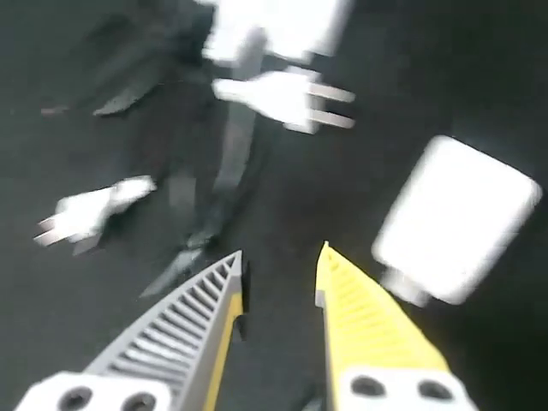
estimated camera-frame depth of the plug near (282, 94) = 18.0 centimeters.
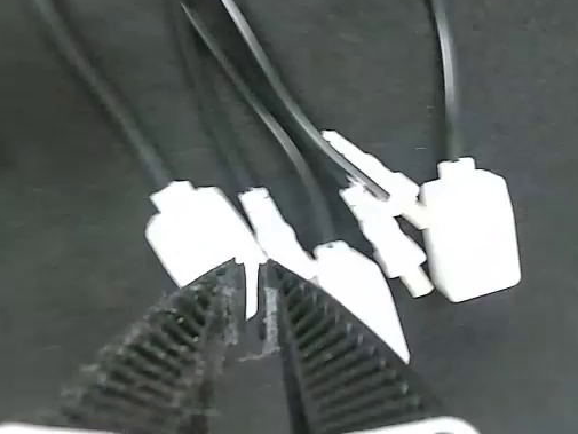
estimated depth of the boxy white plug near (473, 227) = 20.6 centimeters.
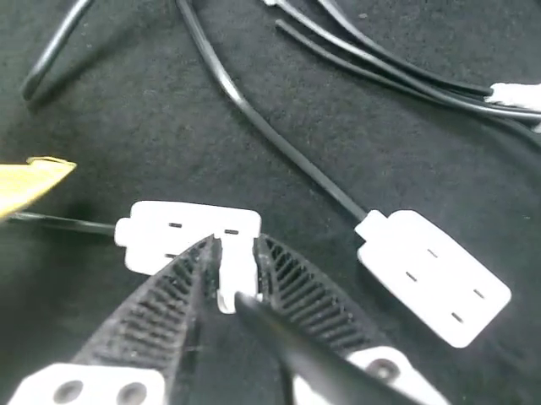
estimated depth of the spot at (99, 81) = 16.3 centimeters.
